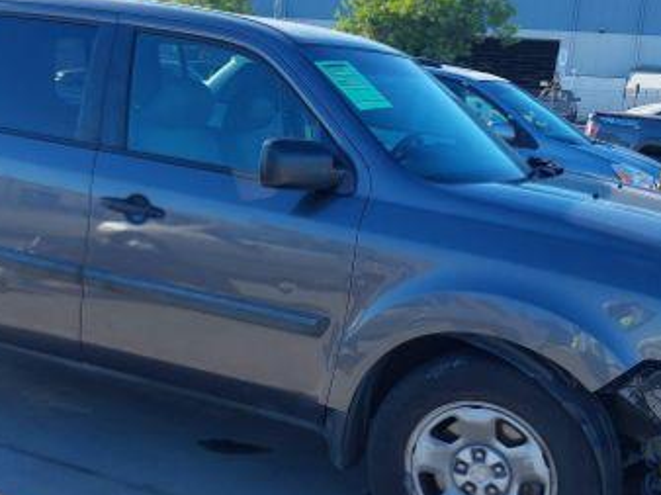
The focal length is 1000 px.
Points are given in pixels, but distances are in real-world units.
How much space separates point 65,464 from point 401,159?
6.48 feet

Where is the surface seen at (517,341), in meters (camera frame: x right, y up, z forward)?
(0.63, -0.32, 3.42)

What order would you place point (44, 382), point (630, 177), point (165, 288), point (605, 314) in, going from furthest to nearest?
point (630, 177) → point (44, 382) → point (165, 288) → point (605, 314)

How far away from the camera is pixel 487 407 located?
350 centimetres

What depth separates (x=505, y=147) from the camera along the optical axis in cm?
473

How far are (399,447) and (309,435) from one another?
1346 mm

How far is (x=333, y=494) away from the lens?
4.28 m

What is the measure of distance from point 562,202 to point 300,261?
101 cm

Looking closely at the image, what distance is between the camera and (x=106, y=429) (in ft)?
15.6

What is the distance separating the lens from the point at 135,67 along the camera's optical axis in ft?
13.7

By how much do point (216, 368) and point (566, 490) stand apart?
140cm

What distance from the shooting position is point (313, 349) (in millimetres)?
3755

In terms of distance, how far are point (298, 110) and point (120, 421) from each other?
191 cm

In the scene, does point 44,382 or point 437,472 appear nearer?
point 437,472

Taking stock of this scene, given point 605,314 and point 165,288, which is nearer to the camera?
point 605,314

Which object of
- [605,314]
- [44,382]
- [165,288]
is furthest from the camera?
[44,382]

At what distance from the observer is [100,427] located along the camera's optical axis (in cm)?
477

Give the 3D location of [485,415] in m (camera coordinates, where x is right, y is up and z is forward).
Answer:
(0.54, -0.58, 3.52)

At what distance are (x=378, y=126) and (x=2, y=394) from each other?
2.53 metres

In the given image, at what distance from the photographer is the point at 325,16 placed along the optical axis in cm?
5089

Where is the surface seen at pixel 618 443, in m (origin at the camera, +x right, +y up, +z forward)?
(1.00, -0.68, 3.52)

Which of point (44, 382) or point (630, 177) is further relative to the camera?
point (630, 177)

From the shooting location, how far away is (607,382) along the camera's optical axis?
10.9 feet
